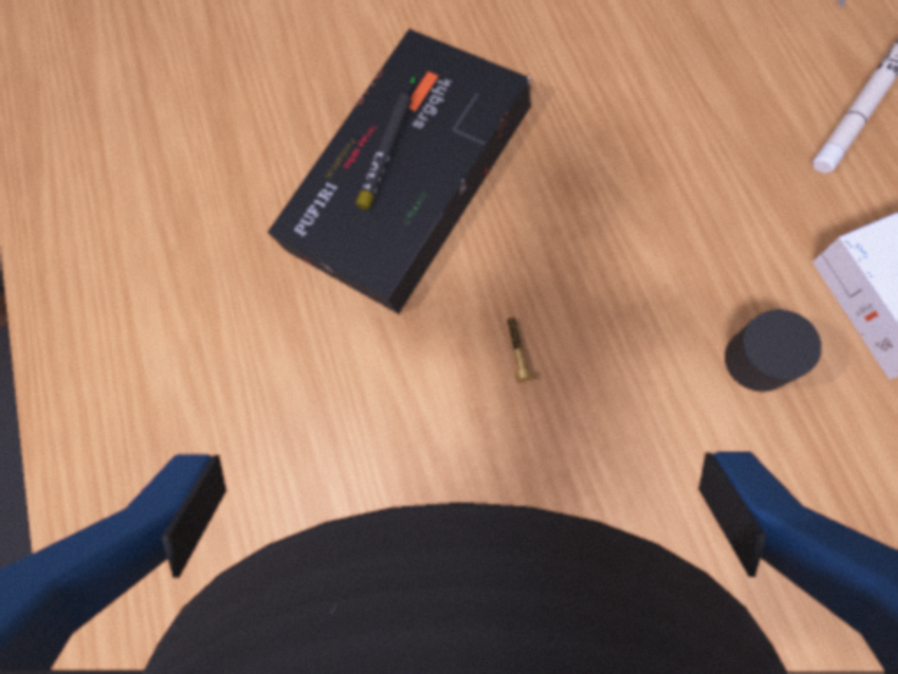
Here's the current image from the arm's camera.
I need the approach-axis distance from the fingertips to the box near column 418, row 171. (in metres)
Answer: About 0.289m
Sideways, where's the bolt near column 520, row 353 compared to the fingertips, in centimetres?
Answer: Right 3.8cm
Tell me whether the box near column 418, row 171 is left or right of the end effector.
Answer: Left
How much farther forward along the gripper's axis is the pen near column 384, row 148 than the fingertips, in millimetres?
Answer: About 292mm
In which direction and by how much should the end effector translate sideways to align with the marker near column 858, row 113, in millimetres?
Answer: Right 248mm
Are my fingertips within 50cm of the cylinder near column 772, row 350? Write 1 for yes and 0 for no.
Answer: 1
